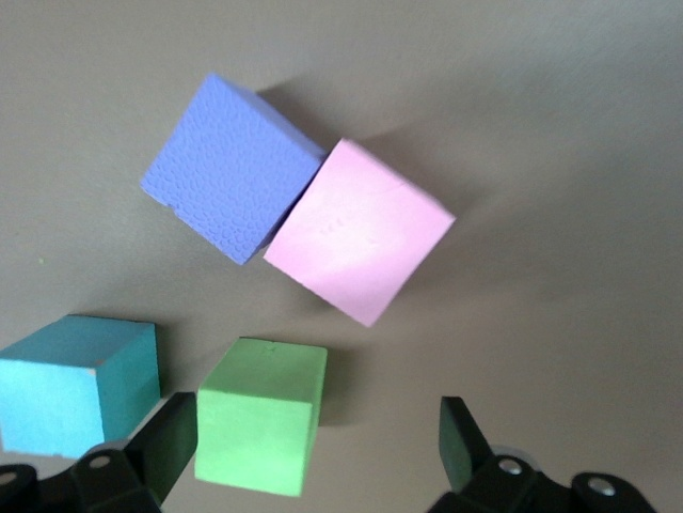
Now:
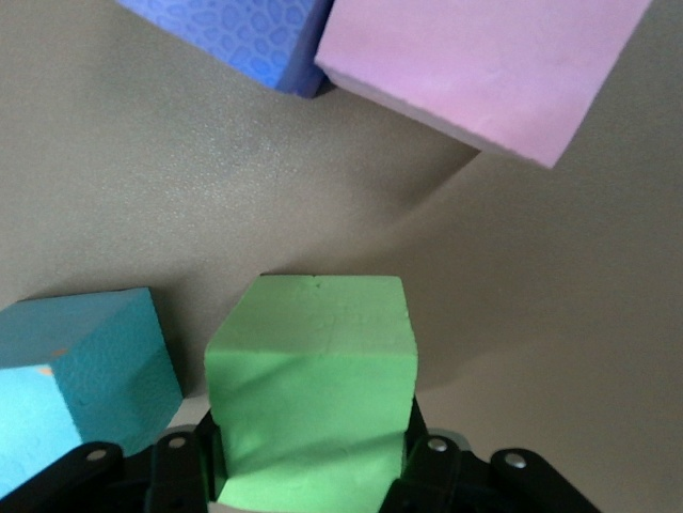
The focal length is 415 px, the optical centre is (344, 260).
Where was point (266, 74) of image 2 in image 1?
[238, 260]
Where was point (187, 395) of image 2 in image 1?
[163, 396]
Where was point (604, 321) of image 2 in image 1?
[436, 400]
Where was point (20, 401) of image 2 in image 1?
[73, 385]
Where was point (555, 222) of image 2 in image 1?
[411, 335]
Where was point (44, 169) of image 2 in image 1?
[106, 241]
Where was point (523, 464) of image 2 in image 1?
on the gripper
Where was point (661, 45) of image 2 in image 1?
[477, 251]
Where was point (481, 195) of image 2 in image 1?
hidden
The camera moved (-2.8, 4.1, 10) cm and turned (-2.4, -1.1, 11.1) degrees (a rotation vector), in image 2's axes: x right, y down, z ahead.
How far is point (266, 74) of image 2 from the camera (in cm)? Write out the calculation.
In image 1: (238, 260)
Lens distortion: small
Without the rotation = (238, 260) rotated by (2.4, 1.1, -11.1) degrees = (247, 262)
Disparity in y = 262 - 74 = 188 px
Pixels from centre = 262 - 260 = 2 px
Depth = (focal length * move down - pixels from centre * move ahead) / disparity = (415 * 4.1 - 2 * 10) / 188 = (1701.5 - 20) / 188 = 1681.5 / 188 = 8.9 cm
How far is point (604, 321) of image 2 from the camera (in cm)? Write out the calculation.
In image 1: (436, 400)
Lens distortion: small
Without the rotation = (436, 400) rotated by (2.4, 1.1, -11.1) degrees = (467, 361)
Disparity in x = 467 - 604 = -137 px
Pixels from centre = 467 - 344 = 123 px
Depth = (focal length * move right - pixels from centre * move ahead) / disparity = (415 * (-2.8) - 123 * 10) / (-137) = (-1162 - 1230) / (-137) = -2392 / (-137) = 17.5 cm
